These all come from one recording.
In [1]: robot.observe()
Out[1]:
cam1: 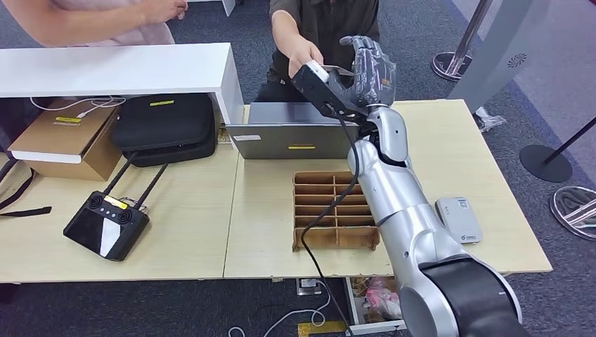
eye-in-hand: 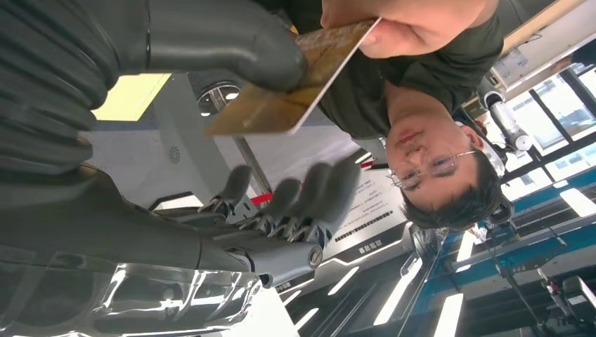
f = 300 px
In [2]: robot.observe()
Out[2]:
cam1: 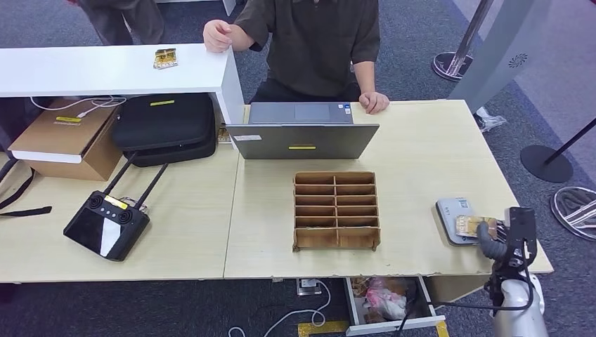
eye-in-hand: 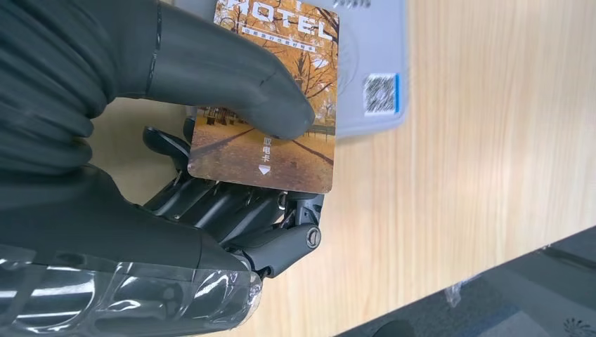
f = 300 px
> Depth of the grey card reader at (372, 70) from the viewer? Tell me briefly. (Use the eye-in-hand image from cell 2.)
172 mm.
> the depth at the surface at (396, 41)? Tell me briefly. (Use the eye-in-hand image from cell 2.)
Approximately 172 mm.
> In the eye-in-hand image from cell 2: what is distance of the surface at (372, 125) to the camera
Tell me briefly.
Approximately 191 mm.
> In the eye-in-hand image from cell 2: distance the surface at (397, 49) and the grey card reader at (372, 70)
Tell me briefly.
Roughly 20 mm.
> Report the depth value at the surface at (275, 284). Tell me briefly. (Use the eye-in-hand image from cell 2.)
It's 201 mm away.
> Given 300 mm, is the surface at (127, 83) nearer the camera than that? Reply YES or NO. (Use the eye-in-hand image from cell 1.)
NO.
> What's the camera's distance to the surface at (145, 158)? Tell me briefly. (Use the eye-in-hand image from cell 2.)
Estimated at 161 mm.
